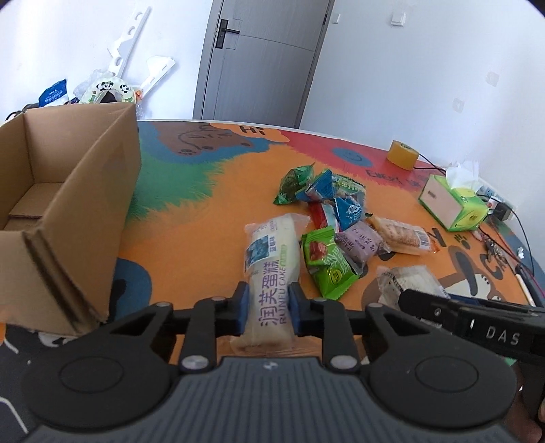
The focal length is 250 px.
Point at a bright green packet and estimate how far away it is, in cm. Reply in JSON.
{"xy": [330, 270], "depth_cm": 20.6}
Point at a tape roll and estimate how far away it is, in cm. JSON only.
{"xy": [402, 154], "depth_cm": 56.0}
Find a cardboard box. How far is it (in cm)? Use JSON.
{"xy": [71, 162], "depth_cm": 21.9}
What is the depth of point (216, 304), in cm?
10.3
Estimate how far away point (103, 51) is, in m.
1.164
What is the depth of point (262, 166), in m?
0.380
